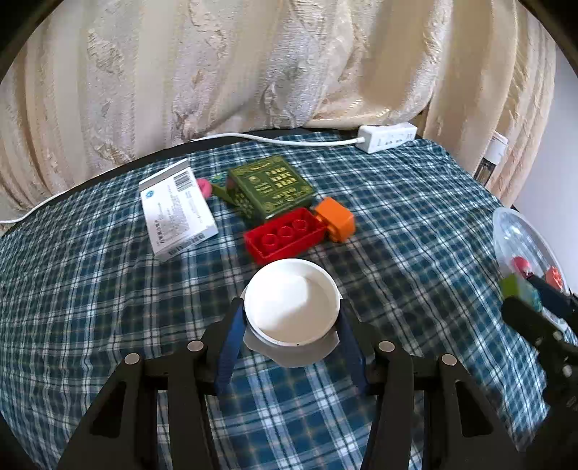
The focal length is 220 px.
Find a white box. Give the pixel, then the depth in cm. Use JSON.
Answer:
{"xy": [177, 212], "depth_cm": 18.9}

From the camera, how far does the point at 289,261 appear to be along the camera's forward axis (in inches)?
4.88

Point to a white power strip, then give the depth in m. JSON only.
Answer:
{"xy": [388, 136], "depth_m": 0.347}

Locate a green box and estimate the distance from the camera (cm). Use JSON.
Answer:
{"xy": [271, 186], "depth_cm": 20.4}

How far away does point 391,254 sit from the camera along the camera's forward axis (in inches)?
8.04

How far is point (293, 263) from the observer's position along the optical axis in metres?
0.12

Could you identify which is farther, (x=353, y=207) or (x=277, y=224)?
(x=353, y=207)

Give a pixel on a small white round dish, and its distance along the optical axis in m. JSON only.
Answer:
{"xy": [292, 302], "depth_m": 0.114}

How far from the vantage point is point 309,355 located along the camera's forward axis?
110 mm

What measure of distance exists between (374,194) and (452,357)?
0.24m

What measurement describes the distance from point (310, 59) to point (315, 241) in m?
0.26

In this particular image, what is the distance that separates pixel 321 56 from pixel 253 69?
0.10 metres

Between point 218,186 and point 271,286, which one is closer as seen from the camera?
point 271,286

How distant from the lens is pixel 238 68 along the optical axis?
0.25 m

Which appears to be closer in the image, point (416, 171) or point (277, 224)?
point (277, 224)

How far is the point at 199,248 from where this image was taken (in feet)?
0.66

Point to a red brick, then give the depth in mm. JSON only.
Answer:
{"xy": [285, 235], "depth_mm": 194}

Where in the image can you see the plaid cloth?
(90, 289)

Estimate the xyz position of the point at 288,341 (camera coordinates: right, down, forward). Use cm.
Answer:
(-0.1, 4.7, 10.1)

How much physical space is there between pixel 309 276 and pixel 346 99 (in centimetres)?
39.2

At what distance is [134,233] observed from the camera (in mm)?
209

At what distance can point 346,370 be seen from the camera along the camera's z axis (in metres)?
0.13

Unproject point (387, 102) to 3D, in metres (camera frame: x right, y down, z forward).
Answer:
(0.175, -0.255, 0.309)
